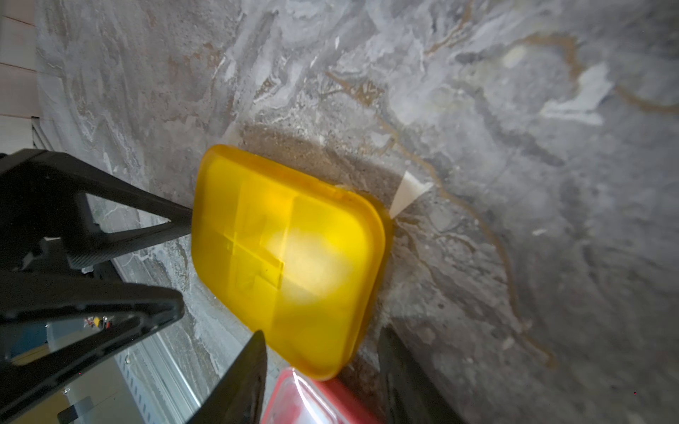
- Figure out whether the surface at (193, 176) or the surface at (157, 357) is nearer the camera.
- the surface at (193, 176)
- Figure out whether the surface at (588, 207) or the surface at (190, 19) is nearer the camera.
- the surface at (588, 207)
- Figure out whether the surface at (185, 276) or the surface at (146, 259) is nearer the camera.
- the surface at (185, 276)
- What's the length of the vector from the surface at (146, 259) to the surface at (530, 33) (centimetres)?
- 28.2 cm
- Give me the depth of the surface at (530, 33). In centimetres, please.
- 6.3 cm
